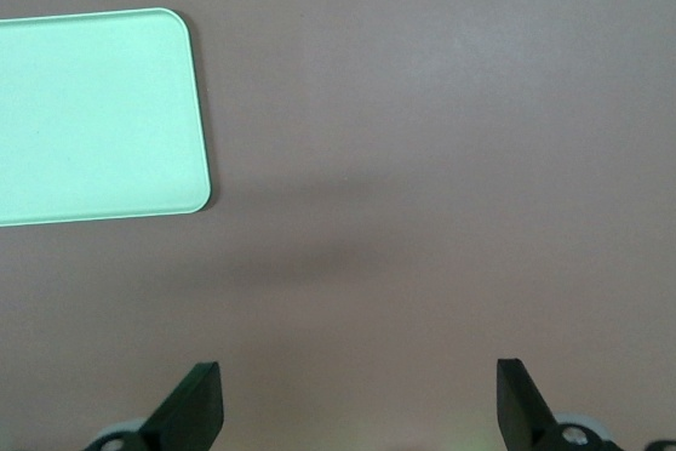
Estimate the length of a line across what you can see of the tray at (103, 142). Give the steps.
Real size ≈ 26.6 cm
Edge pixels: (90, 14), (106, 217)
Size in pixels = sqrt((106 - 90)^2 + (217 - 14)^2) = 204 px
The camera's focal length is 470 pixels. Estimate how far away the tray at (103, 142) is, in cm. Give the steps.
Depth = focal length * real size / size in pixels = 470 * 26.6 / 204 = 61.3 cm
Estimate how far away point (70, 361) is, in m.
0.688
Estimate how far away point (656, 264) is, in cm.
65.1
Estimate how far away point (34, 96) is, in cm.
60.9
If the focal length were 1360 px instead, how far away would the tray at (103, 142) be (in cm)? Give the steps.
Depth = focal length * real size / size in pixels = 1360 * 26.6 / 204 = 177.3 cm
